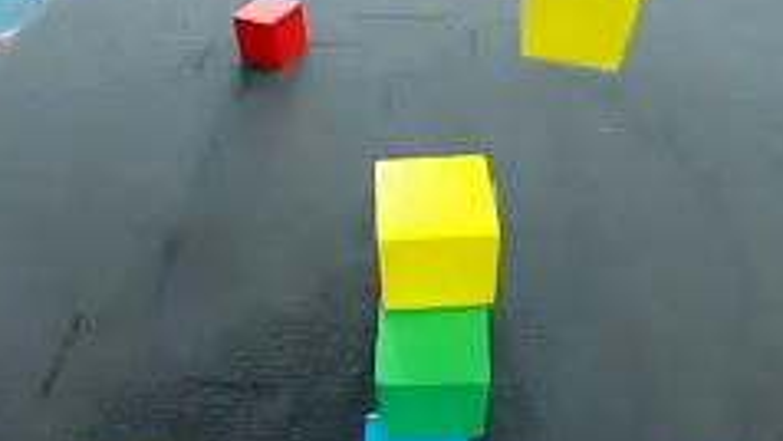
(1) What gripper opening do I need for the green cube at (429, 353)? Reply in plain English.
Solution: A grasp on the green cube at (429, 353) requires a jaw opening of about 30 mm.
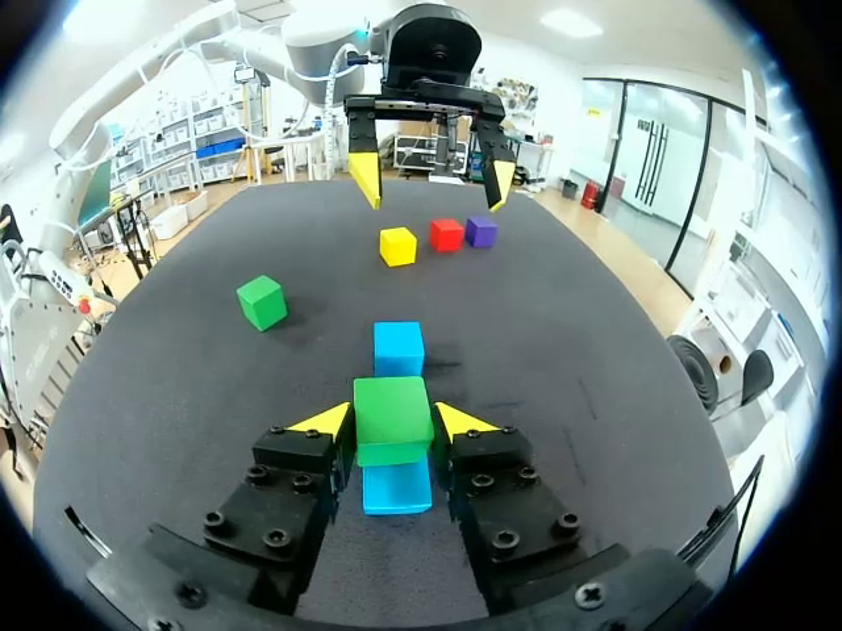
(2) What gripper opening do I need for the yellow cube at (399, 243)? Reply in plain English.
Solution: A grasp on the yellow cube at (399, 243) requires a jaw opening of about 39 mm.
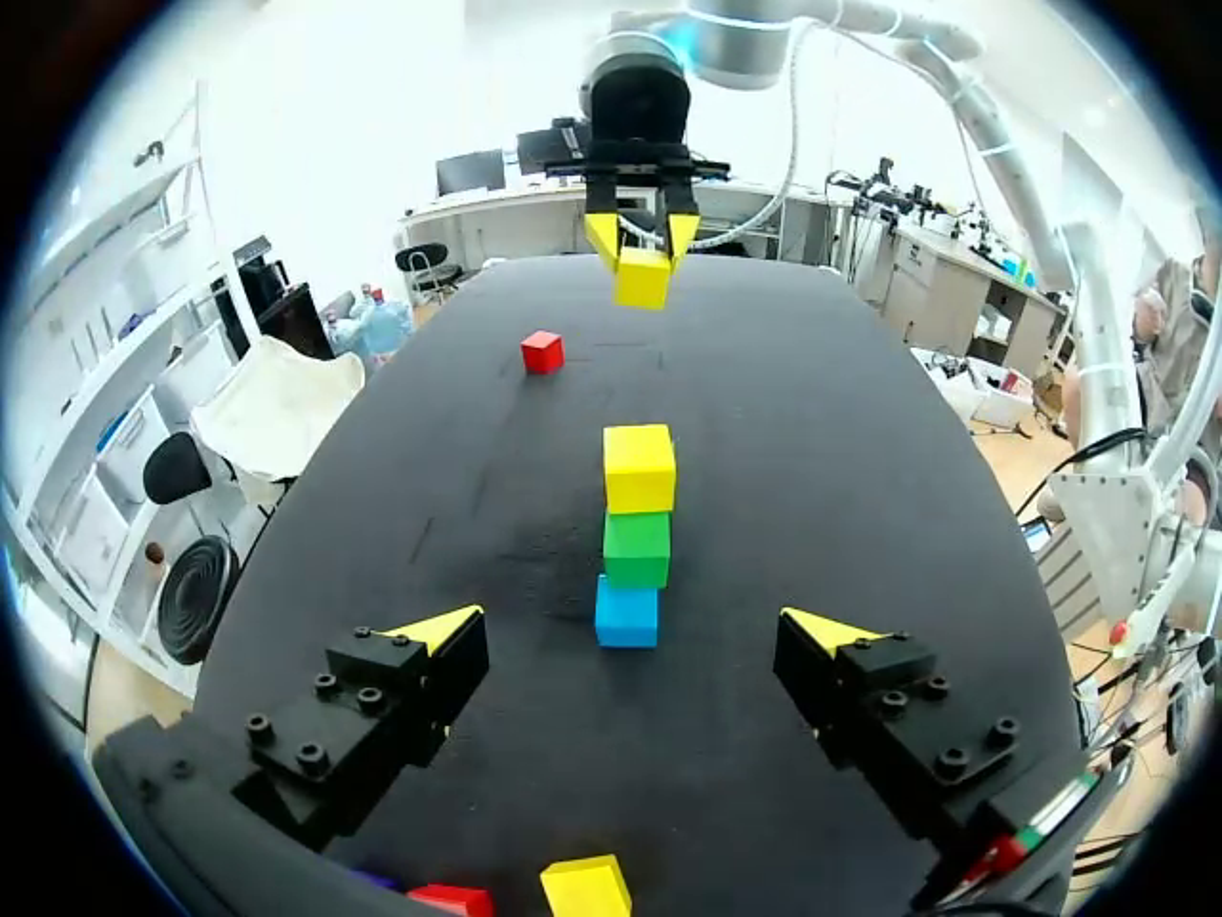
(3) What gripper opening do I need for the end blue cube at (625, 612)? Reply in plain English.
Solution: A grasp on the end blue cube at (625, 612) requires a jaw opening of about 30 mm.
